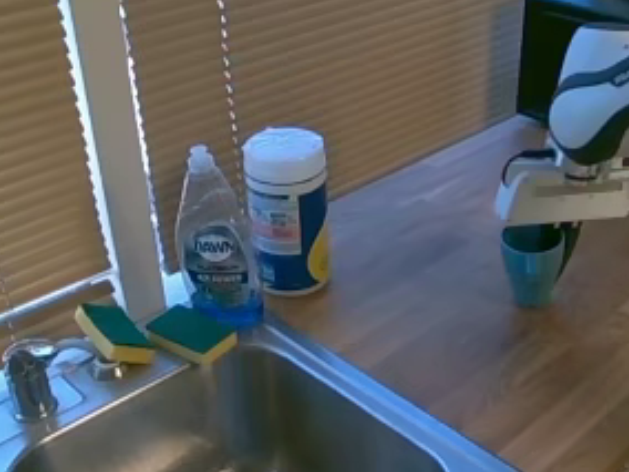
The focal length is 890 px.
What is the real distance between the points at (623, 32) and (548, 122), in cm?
14.7
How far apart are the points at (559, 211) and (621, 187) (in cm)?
9.4
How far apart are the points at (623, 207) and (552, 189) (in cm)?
12.0
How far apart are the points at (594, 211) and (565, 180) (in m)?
0.075
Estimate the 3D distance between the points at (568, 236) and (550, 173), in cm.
11.0
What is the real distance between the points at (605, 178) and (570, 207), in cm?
5.7
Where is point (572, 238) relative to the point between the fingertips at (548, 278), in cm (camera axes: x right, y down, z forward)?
2.4, -5.4, -3.5
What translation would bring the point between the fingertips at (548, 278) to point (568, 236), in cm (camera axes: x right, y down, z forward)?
1.7, -5.7, -4.0
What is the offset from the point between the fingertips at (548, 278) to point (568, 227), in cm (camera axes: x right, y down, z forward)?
1.6, -6.8, -4.7
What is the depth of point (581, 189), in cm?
112.1
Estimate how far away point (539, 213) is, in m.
1.111
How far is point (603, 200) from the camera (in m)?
1.141
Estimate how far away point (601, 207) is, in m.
1.145
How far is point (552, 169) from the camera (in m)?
1.088
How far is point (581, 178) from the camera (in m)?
1.094
